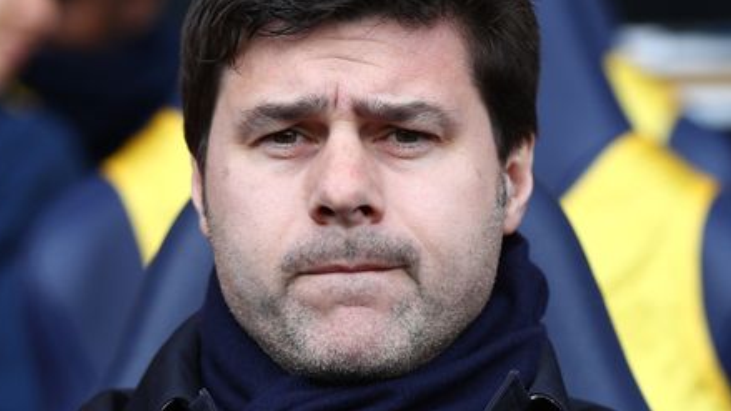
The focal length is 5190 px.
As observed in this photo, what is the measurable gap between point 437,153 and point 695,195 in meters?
1.66

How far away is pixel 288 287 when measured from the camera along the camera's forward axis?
3900mm

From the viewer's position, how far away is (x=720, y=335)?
5.45 metres

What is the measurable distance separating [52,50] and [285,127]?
414 cm

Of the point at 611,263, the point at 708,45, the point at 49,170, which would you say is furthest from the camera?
the point at 708,45

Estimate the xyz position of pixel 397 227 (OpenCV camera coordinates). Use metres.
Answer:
(0.02, 0.02, 3.88)

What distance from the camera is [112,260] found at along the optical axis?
5.62 metres

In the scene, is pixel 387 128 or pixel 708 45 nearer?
pixel 387 128

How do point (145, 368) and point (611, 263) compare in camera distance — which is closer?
point (145, 368)

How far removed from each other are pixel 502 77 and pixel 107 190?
173 centimetres

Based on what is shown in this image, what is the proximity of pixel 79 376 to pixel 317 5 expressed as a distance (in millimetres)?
1554

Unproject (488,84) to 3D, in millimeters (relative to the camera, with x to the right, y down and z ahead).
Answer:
(96, -95, 4059)

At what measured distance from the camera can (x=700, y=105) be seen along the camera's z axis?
27.0 ft

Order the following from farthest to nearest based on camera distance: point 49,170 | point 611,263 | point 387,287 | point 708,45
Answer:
point 708,45 > point 49,170 > point 611,263 > point 387,287

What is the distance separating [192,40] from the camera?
409cm

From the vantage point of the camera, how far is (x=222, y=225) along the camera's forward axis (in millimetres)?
3990

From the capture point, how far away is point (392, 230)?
387cm

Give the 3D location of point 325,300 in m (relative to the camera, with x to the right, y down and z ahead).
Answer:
(-0.03, 0.07, 3.87)

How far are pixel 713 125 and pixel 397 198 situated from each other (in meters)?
4.29

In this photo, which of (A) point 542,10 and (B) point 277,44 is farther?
(A) point 542,10

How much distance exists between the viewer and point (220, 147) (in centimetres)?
402

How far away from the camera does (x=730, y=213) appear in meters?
5.59

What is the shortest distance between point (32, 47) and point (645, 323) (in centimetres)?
251
